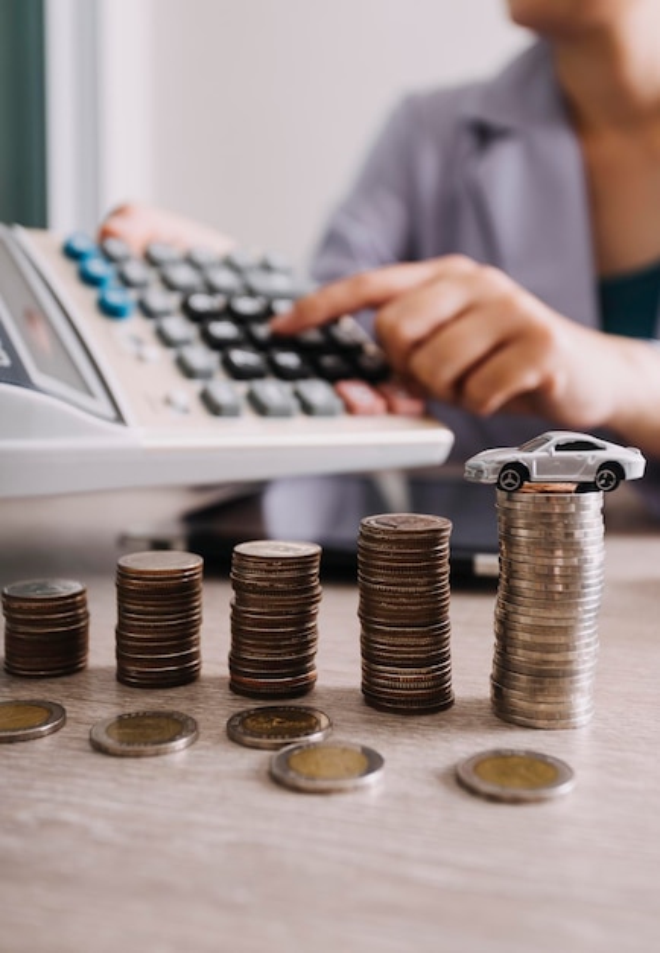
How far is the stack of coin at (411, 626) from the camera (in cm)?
36.9
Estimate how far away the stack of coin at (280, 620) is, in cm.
38.6
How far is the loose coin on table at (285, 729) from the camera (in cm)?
34.1
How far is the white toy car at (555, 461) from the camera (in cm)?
34.3
